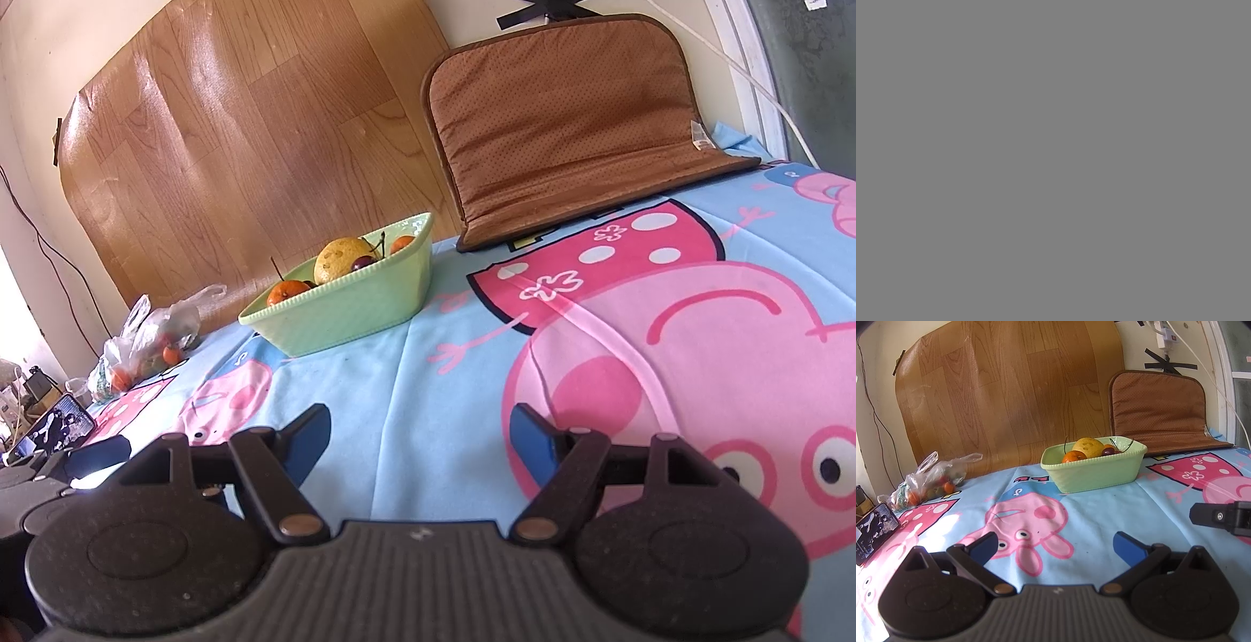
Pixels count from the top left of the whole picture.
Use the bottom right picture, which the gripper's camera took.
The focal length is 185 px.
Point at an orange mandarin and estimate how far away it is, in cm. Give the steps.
Pixel: (1073, 457)
Opposite edges: (1063, 458), (1084, 453)
Size in the image = √((1084 - 1063)² + (458 - 453)²) = 22 px
Real size ≈ 3.3 cm
Depth = focal length × real size / size in the image = 185 × 3.3 / 22 = 27.8 cm
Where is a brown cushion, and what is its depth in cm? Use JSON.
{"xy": [1158, 410], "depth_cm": 45.9}
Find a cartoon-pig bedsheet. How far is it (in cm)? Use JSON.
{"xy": [1093, 511], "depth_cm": 23.4}
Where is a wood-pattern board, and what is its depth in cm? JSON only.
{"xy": [1009, 392], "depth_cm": 45.2}
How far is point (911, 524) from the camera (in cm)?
29.5
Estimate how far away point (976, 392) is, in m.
0.449
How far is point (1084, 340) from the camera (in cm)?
37.3
